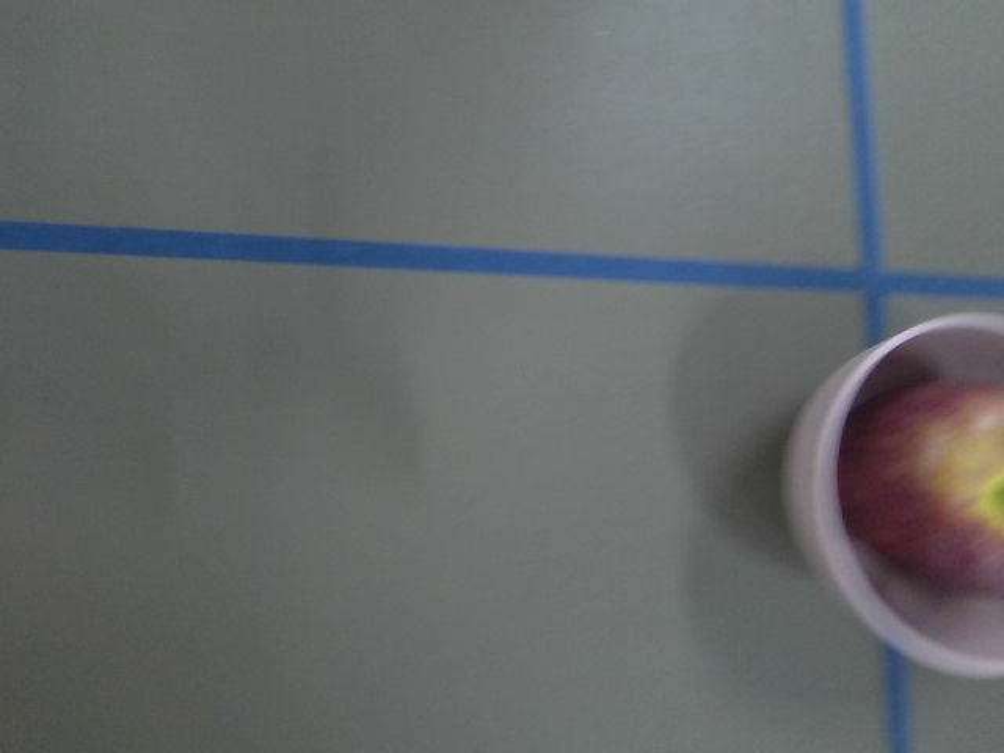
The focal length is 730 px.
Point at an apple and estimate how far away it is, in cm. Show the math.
Pixel: (921, 446)
Edges: (920, 385), (920, 576)
Size in the image = 576 - 385 = 191 px
True size ≈ 7.1 cm
Depth = focal length · true size / size in the image = 730 · 7.1 / 191 = 27.1 cm
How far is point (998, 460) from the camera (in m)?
0.25
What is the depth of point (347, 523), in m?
0.26
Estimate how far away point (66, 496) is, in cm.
25.0
